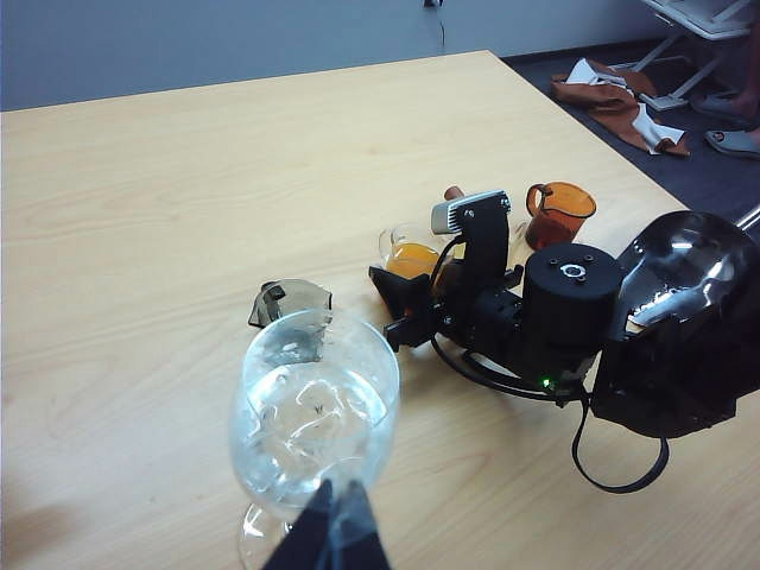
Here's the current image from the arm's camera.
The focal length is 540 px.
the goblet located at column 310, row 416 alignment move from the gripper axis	26 millimetres left, 83 millimetres down
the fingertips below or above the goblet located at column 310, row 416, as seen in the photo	below
